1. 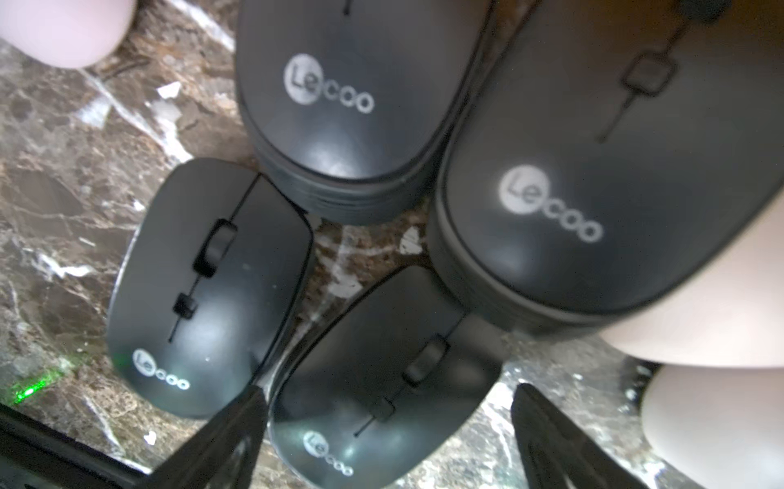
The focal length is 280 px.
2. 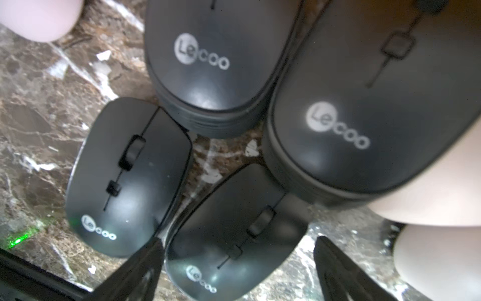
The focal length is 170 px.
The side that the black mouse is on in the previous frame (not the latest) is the left.
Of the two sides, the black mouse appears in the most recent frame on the left.
